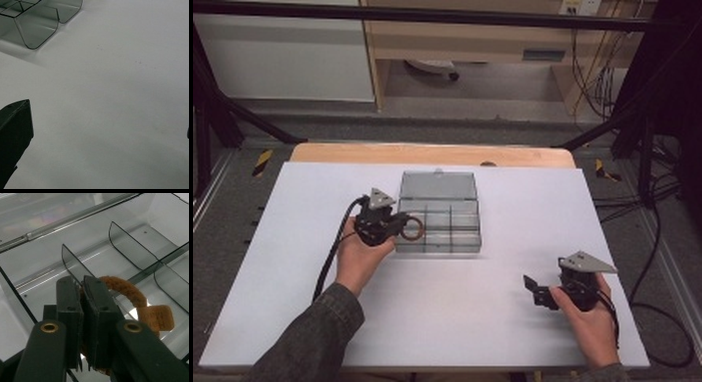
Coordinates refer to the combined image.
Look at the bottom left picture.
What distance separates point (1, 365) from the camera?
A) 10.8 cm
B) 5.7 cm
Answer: B
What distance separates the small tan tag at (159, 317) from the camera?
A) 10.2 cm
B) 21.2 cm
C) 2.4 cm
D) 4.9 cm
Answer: A
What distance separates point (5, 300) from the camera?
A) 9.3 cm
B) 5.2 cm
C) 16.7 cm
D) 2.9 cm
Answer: C
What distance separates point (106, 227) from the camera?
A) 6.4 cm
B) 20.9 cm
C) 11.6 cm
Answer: B
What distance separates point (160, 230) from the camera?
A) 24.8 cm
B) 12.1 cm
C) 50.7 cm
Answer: A
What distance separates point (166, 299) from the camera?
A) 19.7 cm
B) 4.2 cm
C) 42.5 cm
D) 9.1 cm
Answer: A
